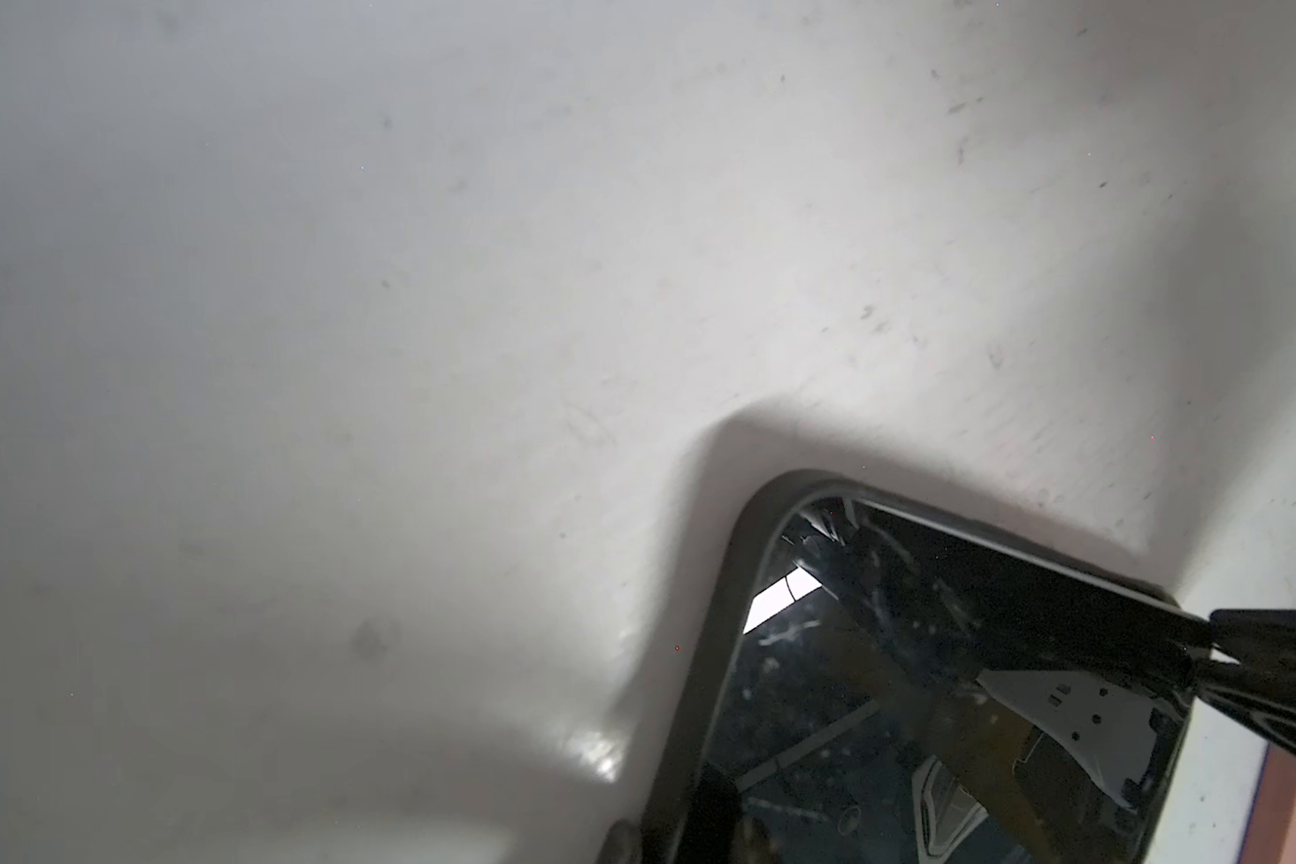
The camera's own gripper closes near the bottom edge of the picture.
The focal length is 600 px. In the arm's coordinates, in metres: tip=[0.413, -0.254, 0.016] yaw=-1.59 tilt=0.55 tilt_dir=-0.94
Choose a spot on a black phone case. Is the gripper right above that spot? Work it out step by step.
Black phone case: pixel (701, 670)
Where the gripper would land: (678, 852)
Error right in the picture ≈ 0.003 m
Error up in the picture ≈ 0.027 m
Picture right, in the arm's axes = (cos(yaw), sin(yaw)) = (cos(-1.59), sin(-1.59)) = (-0.019, -1.000)
Picture up, in the arm's axes = (-sin(yaw), cos(yaw)) = (1.000, -0.019)
Move = error right × picture right + error up × picture up = 0.003 × (-0.019, -1.000) + 0.027 × (1.000, -0.019) = (0.027, -0.004) m
Target = tip + move = (0.413, -0.254) + (0.027, -0.004) = (0.440, -0.258) m
Length of the move = √(0.027² + (-0.004)²) = 0.027 m
Lined up (within 0.02 m)? 0.027 ≥ 0.02, so no
